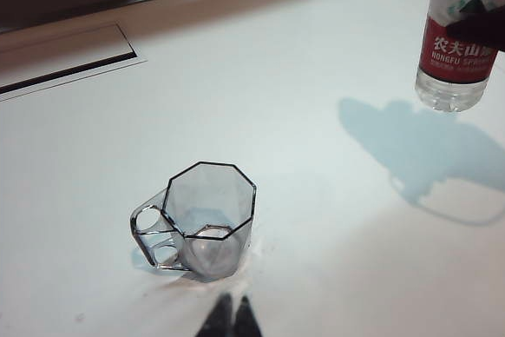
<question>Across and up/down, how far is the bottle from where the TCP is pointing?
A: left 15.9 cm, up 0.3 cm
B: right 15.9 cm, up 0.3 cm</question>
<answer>B</answer>
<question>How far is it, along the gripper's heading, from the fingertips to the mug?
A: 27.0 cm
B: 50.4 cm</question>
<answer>A</answer>
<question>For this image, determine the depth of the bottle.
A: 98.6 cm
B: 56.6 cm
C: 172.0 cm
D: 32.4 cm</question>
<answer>D</answer>
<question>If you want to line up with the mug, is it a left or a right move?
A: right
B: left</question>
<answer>B</answer>
